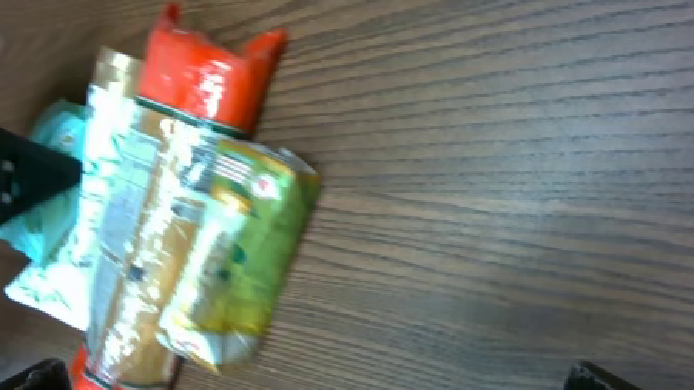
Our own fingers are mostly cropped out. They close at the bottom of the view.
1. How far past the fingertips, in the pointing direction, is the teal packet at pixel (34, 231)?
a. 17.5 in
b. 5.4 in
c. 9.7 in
c. 9.7 in
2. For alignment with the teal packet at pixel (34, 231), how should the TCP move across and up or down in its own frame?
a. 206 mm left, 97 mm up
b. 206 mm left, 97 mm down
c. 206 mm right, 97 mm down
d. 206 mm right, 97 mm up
b. 206 mm left, 97 mm down
